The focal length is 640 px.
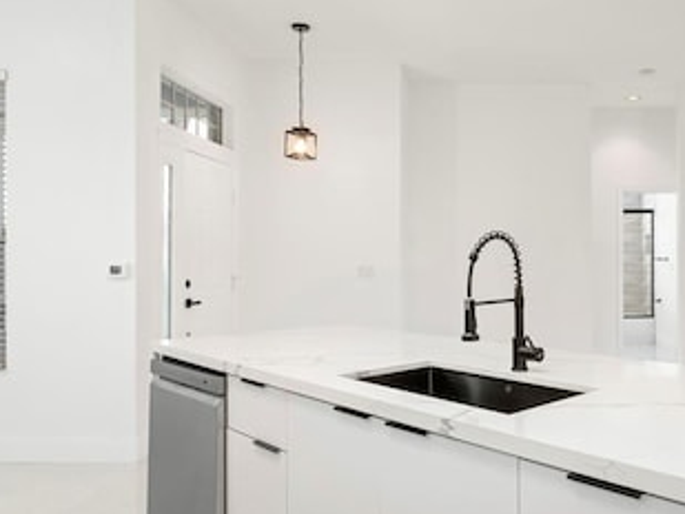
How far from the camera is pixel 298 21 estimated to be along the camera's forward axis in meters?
4.68

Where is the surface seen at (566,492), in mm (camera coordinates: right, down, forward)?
(395, 417, 1065)

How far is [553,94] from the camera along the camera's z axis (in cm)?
597

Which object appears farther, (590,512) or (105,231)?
(105,231)

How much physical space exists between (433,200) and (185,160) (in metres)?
2.39

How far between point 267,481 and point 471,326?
74 cm

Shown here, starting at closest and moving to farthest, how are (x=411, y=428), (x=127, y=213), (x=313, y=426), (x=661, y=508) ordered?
(x=661, y=508)
(x=411, y=428)
(x=313, y=426)
(x=127, y=213)

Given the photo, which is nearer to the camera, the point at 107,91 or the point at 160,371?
the point at 160,371

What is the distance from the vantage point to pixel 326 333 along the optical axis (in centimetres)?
274

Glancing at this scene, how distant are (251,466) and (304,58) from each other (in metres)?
4.26

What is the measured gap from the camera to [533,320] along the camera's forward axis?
5.95 meters

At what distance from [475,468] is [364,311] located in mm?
4371

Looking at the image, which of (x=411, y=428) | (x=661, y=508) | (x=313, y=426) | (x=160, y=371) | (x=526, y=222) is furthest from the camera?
(x=526, y=222)

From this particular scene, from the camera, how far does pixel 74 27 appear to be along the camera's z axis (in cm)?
418

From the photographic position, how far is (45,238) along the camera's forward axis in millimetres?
4187

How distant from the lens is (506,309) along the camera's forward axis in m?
6.12

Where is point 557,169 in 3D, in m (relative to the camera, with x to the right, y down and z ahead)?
(2.13, -0.87, 5.97)

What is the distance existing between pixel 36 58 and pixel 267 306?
245 cm

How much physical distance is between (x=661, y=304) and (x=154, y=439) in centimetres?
706

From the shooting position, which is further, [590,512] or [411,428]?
[411,428]

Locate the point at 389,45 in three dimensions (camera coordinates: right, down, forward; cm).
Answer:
(40, -170, 512)

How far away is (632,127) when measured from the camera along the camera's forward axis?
6753mm

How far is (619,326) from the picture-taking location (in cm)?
650
